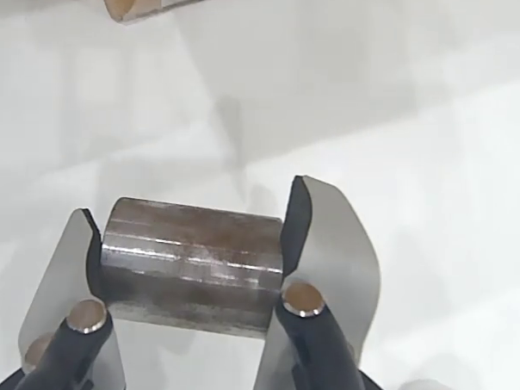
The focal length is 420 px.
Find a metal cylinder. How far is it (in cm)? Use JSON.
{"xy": [207, 269], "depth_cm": 11.3}
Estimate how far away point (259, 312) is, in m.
0.11
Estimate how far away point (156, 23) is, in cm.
19.9
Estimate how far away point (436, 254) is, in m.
0.20
